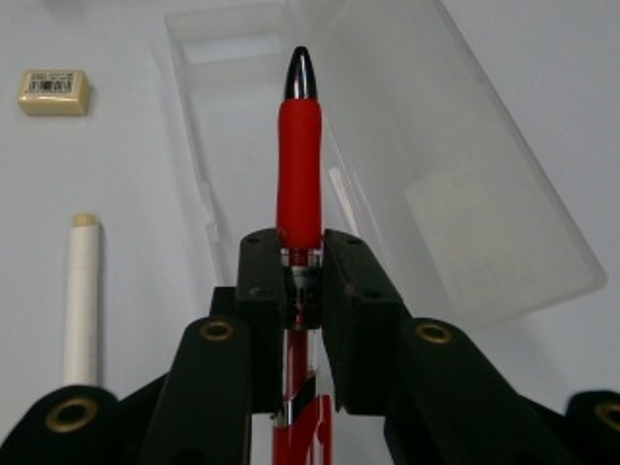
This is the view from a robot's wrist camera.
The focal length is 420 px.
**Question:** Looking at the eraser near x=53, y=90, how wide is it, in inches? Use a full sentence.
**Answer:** The eraser near x=53, y=90 is approximately 1.0 inches in width.

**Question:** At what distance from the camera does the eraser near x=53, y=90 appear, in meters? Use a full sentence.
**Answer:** The distance from the camera to the eraser near x=53, y=90 is 0.224 meters.

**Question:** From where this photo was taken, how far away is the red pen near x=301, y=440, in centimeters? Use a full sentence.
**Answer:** Looking through the camera, the red pen near x=301, y=440 is about 8.0 centimeters away.

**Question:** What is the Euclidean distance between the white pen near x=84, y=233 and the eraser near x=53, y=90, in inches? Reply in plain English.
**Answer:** Straight-line distance, the white pen near x=84, y=233 to the eraser near x=53, y=90: 3.5 inches.

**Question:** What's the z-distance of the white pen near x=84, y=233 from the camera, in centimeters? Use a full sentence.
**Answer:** Along the camera's viewing axis, the white pen near x=84, y=233 is 19.2 centimeters out.

